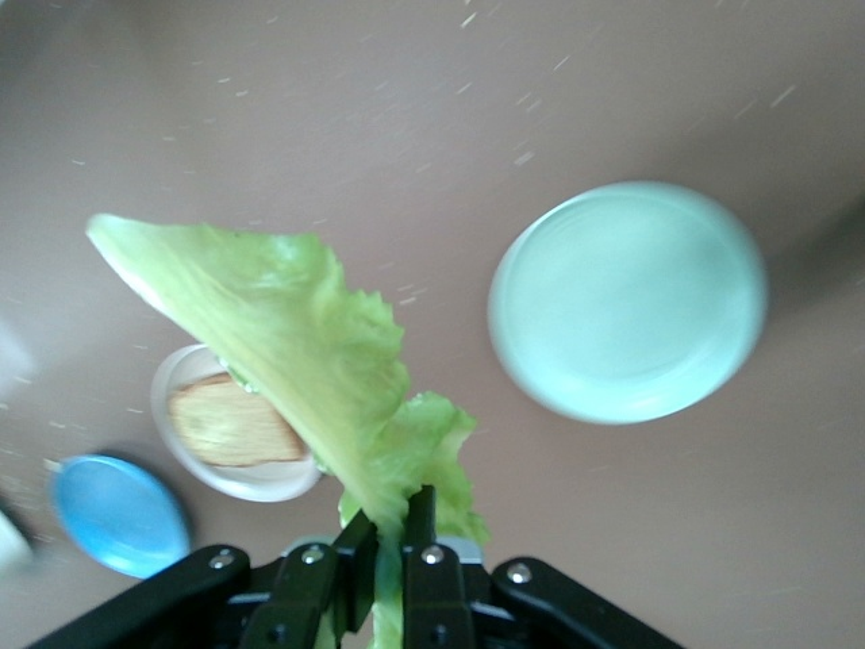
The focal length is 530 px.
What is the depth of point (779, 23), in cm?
34.0
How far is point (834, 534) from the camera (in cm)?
46.8
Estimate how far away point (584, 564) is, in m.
0.551
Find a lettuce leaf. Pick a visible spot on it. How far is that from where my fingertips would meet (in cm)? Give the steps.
Where the fingertips would meet: at (401, 517), depth ≈ 16.4 cm
Lettuce leaf: at (289, 357), depth ≈ 12.5 cm
Forward = object depth - fingertip depth = 12.5 - 16.4 = -3.9 cm
Right of the fingertips ≈ -2.4 cm
Down from the fingertips ≈ -5.2 cm
Distance = √(forward² + right² + down²) = √((-3.9)² + (-2.4)² + (-5.2)²) = 6.9 cm
